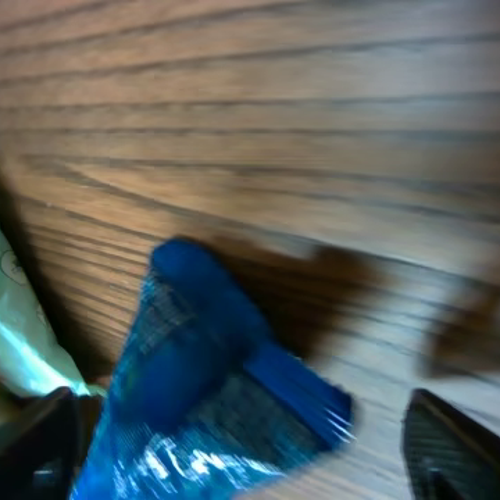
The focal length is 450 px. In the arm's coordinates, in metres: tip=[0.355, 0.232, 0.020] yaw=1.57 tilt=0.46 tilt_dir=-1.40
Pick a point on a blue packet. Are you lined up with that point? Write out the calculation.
Blue packet: at (222, 415)
Going straight down, the gripper lands at: (238, 413)
Error right in the image: about -0.002 m
Error up in the image: about 0.001 m
Image right, in the arm's axes = (cos(yaw), sin(yaw)) = (cos(1.57), sin(1.57)) = (0.001, 1.000)
Image up, in the arm's axes = (-sin(yaw), cos(yaw)) = (-1.000, 0.001)
Move = error right * image right + error up * image up = -0.002 * (0.001, 1.000) + 0.001 * (-1.000, 0.001) = (-0.001, -0.002) m
New position = tip + move = (0.355, 0.232) + (-0.001, -0.002) = (0.354, 0.230) m
Length of the move = sqrt((-0.001)^2 + (-0.002)^2) = 0.002 m
Lined up (within 0.02 m)? 0.002 < 0.02, so yes
